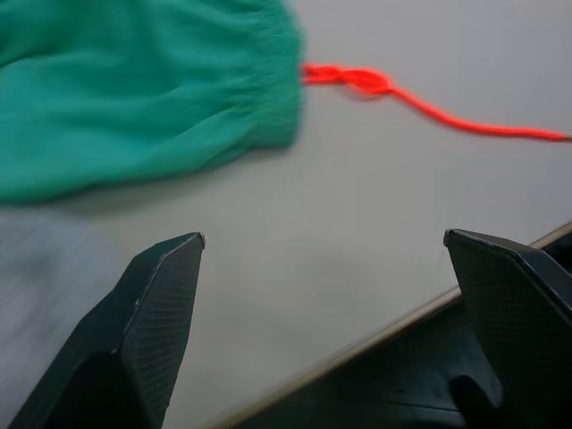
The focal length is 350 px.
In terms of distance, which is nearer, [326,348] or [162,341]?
[162,341]

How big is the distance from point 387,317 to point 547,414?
0.290 ft

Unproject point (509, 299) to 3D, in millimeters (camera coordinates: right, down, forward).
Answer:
(46, 17, 71)

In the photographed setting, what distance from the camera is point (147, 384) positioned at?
0.06 m

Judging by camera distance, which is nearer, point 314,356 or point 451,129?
point 314,356

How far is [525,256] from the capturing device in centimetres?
6.9

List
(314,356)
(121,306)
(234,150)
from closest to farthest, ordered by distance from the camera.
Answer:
1. (121,306)
2. (314,356)
3. (234,150)

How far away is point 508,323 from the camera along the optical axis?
71 millimetres

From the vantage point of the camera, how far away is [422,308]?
152 mm

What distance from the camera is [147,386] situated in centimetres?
6.3

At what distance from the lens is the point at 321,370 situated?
137 mm

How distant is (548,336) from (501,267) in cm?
1.6

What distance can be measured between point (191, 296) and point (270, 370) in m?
0.06

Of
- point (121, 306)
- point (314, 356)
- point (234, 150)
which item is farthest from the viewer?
point (234, 150)

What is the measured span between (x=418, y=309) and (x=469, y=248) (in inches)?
2.84

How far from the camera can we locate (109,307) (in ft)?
0.20

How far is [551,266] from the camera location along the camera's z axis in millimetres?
67

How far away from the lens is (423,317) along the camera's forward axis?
6.00 inches

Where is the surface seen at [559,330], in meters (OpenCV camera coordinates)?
(0.047, 0.020, 0.059)

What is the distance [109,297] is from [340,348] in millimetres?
103

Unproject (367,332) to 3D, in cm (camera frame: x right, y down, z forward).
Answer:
(3.5, 4.9, 14.6)

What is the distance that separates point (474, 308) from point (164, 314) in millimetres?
72

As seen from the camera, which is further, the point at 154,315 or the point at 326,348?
the point at 326,348
